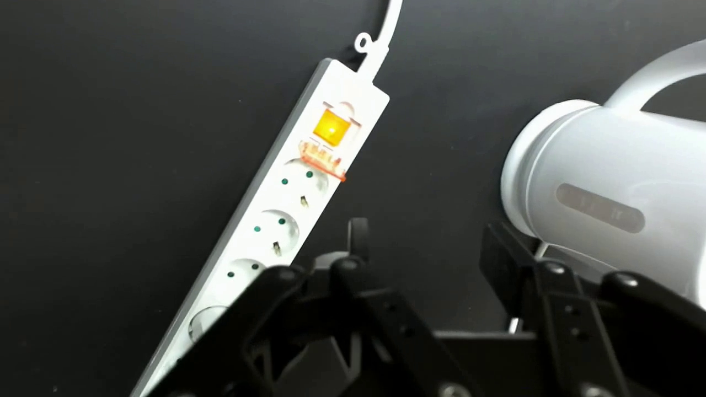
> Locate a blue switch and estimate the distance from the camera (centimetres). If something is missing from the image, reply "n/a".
n/a
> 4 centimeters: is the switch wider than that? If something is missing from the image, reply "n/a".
nope
